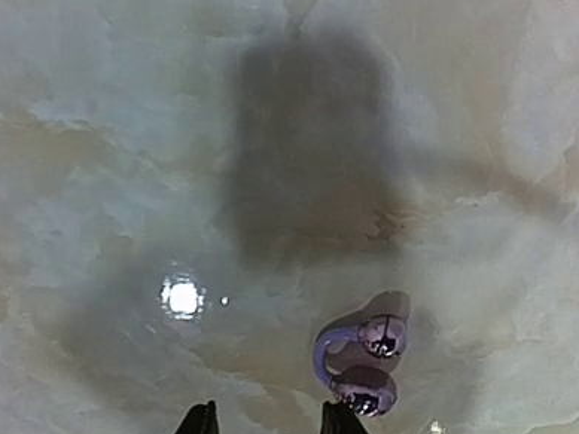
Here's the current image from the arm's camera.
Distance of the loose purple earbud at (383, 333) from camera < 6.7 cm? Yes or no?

no

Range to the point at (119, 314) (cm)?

~13.9 cm

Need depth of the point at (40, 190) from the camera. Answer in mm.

~126 mm

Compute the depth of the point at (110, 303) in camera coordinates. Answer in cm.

~13.8 cm

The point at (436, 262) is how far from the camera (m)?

~0.136 m

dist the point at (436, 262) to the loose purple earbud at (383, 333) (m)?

~0.025 m

